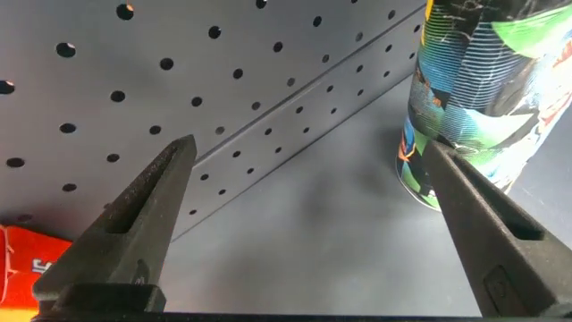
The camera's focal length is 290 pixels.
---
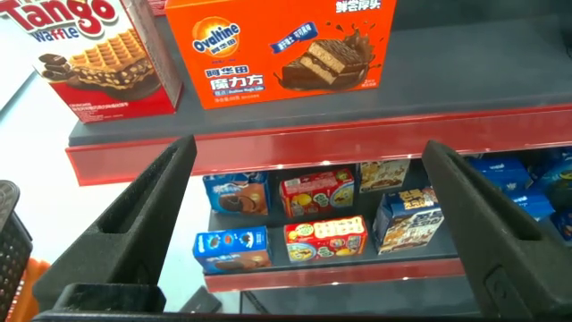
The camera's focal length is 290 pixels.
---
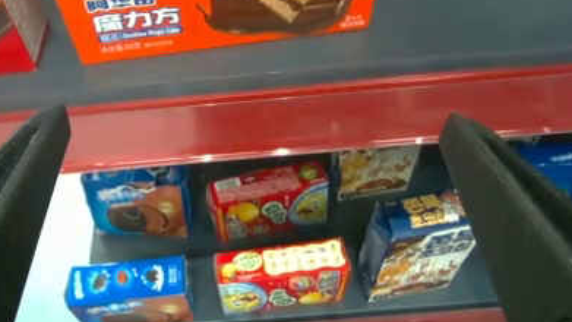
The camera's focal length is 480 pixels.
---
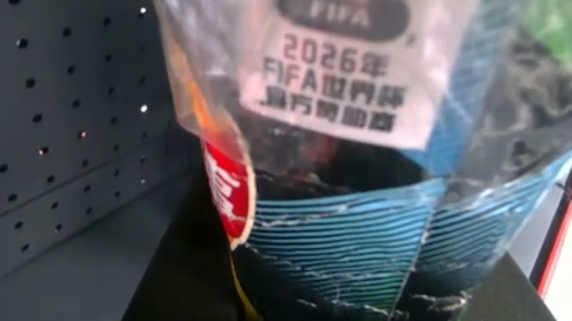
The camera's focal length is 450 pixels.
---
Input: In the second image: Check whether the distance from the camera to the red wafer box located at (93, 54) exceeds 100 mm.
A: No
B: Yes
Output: B: Yes
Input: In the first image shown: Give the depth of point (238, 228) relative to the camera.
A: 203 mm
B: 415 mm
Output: A: 203 mm
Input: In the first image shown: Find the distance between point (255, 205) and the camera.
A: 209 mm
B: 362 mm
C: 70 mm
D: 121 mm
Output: A: 209 mm
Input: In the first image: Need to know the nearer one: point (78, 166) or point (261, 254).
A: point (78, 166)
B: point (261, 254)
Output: A: point (78, 166)
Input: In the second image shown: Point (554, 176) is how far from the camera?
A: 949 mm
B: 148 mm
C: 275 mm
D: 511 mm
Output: D: 511 mm
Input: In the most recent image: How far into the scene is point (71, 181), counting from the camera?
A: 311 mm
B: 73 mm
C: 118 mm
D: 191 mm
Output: A: 311 mm
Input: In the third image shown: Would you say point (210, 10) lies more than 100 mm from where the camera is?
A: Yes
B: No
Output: A: Yes
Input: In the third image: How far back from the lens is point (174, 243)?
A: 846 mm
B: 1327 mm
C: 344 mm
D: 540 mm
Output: D: 540 mm
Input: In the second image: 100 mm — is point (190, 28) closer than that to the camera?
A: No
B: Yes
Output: A: No
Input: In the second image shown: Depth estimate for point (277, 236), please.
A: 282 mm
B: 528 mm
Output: B: 528 mm
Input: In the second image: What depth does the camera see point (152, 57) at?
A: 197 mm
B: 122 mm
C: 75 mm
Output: A: 197 mm
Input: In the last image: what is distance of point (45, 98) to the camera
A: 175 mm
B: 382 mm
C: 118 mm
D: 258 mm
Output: D: 258 mm
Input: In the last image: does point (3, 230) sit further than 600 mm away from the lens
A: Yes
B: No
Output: B: No
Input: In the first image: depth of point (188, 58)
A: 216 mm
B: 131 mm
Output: B: 131 mm
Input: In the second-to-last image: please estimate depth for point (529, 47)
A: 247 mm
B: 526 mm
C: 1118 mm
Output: A: 247 mm
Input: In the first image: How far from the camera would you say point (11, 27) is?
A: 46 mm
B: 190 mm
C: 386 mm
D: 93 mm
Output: D: 93 mm
